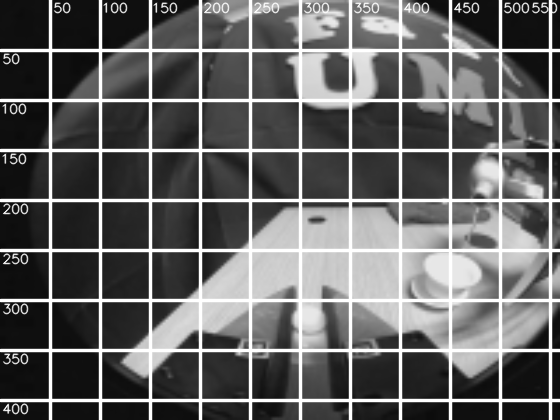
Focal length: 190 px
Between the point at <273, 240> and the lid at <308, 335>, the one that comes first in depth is the lid at <308, 335>.
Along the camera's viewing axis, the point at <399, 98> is 41.2 cm out.
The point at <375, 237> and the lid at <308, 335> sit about 37.8 cm from each other.
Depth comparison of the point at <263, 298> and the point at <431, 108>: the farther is the point at <431, 108>.
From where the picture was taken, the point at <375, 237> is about 39.5 cm away.
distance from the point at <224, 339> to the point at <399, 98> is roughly 72.2 cm
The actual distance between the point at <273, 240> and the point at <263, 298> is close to 22.9 cm.
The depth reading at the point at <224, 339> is 6.3 cm.
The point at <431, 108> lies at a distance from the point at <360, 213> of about 50.9 cm.
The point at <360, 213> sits 56.9 cm from the camera.
